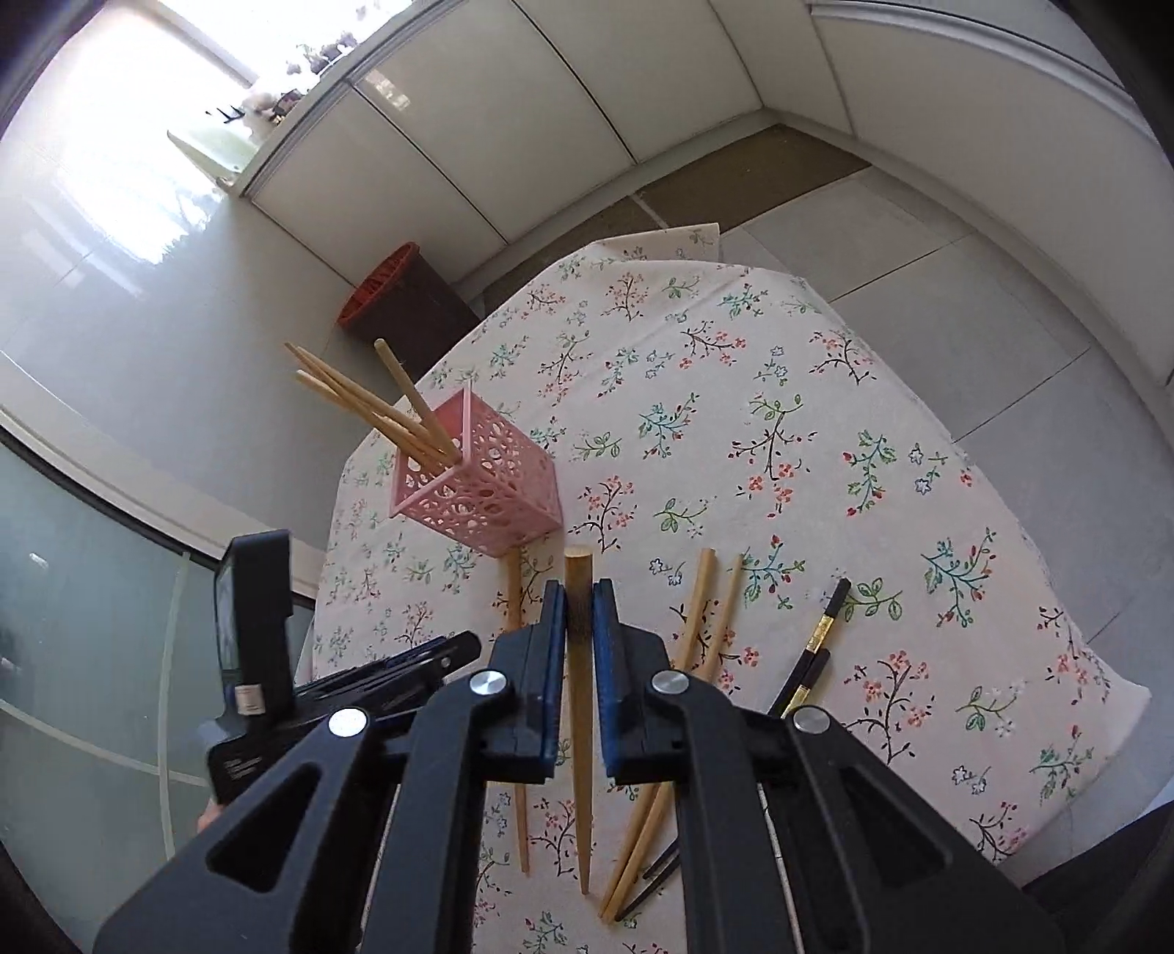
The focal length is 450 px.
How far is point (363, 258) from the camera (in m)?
1.007
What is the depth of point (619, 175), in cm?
98.1
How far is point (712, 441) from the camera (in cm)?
29.0
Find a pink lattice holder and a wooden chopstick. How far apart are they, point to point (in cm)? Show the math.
Pink lattice holder: at (495, 501), depth ≈ 29.3 cm
Wooden chopstick: at (577, 561), depth ≈ 11.1 cm
Difference in the image plane ≈ 5.5 cm
Depth difference = 29.3 - 11.1 = 18.2 cm
Straight-line distance = √(difference in the image plane² + depth difference²) = √(5.5² + 18.2²) = 19.0 cm
